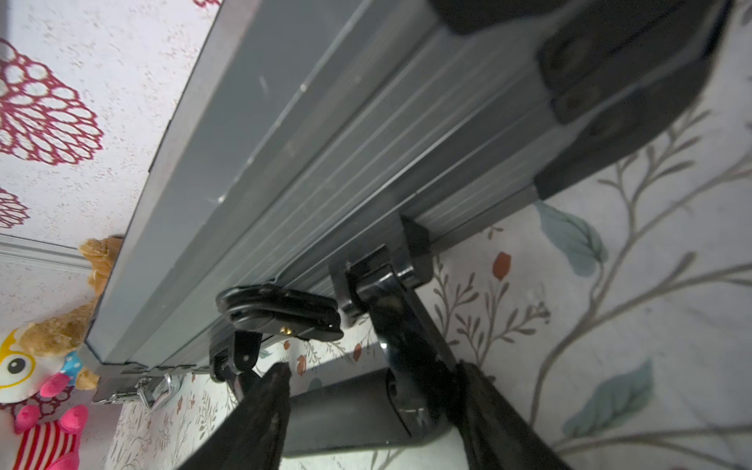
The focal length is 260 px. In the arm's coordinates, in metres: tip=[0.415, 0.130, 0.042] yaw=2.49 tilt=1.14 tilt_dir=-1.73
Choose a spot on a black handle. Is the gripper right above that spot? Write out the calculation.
Black handle: at (358, 411)
Going straight down, the gripper lands at: (381, 380)
Offset right in the picture: about -0.014 m
Offset up in the picture: about -0.011 m
Picture right, in the arm's axes = (cos(yaw), sin(yaw)) = (cos(2.49), sin(2.49)) = (-0.795, 0.606)
Picture up, in the arm's axes = (-sin(yaw), cos(yaw)) = (-0.606, -0.795)
Move = offset right * picture right + offset up * picture up = -0.014 * (-0.795, 0.606) + (-0.011) * (-0.606, -0.795) = (0.018, 0.000) m
New position = tip + move = (0.415, 0.130) + (0.018, 0.000) = (0.433, 0.130) m
Distance to move = sqrt(0.018^2 + 0.000^2) = 0.018 m
Lined up (within 0.02 m)? 0.018 < 0.02, so yes
